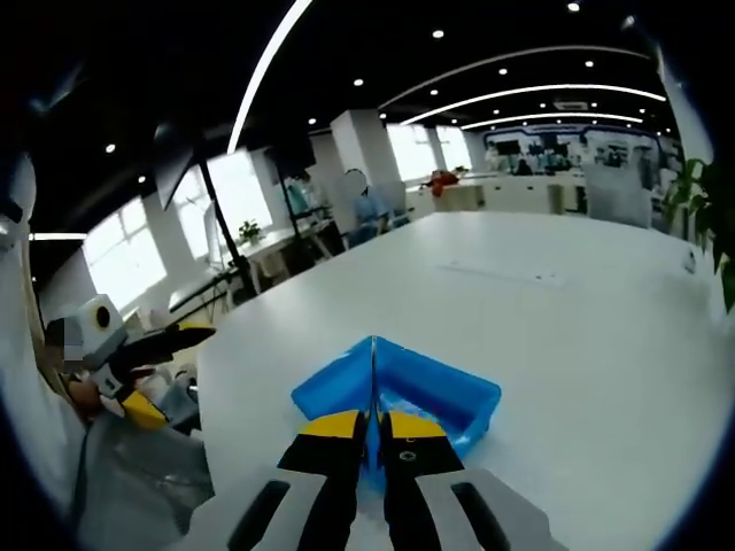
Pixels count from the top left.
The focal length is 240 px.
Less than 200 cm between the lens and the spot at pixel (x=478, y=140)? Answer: no
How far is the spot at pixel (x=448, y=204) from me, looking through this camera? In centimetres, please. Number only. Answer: 279
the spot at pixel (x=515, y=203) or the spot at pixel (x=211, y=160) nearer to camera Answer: spot at pixel (x=515, y=203)
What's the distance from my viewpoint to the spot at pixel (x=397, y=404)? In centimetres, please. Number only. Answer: 24
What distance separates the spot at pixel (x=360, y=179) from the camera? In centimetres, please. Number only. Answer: 207
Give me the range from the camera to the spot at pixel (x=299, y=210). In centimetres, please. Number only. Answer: 176
